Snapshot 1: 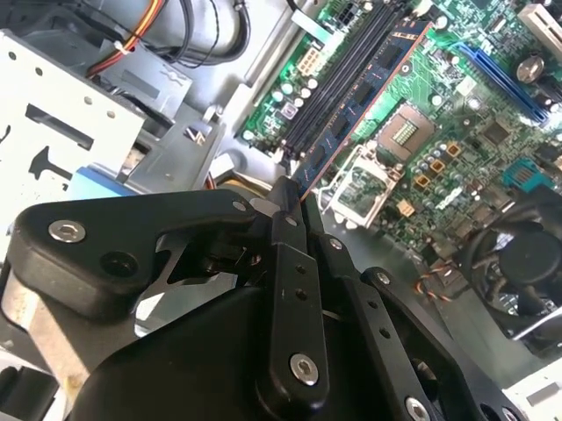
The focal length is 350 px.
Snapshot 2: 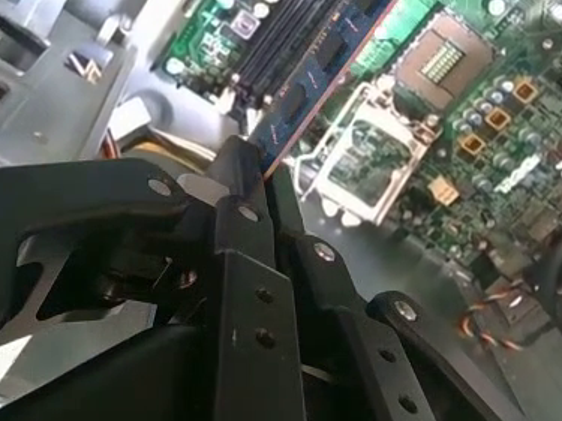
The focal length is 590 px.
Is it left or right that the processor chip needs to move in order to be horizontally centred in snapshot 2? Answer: left
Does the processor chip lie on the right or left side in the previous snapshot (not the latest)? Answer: right
